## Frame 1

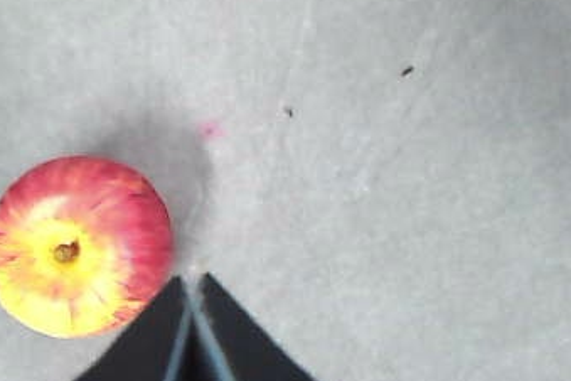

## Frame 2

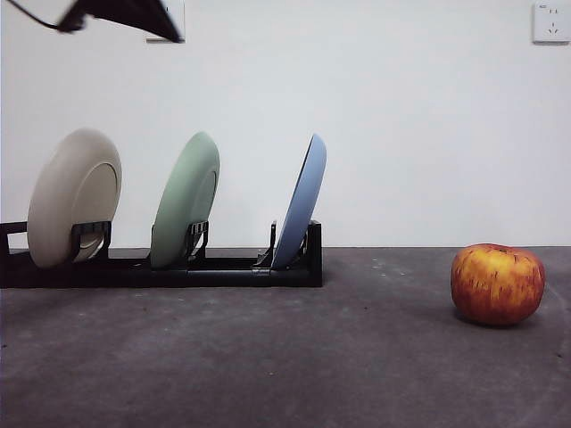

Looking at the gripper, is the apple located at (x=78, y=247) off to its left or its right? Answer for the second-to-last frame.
left
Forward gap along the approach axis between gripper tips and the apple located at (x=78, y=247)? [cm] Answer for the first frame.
around 15 centimeters
